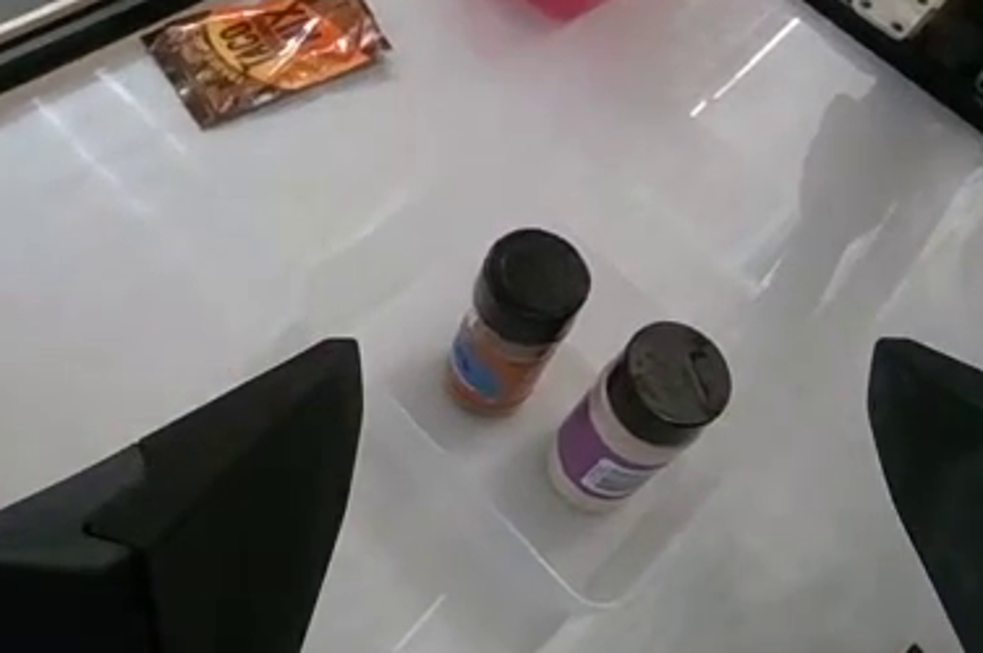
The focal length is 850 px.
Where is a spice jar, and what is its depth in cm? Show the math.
Location: (654, 400)
Edges: (597, 379), (675, 456)
Size in the image = sqrt((675 - 597)**2 + (456 - 379)**2) = 110 px
Real size ~ 4.3 cm
Distance = focal length * real size / size in the image = 850 * 4.3 / 110 = 33.2 cm
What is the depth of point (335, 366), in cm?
9.6
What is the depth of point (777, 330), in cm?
49.4
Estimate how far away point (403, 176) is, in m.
0.49
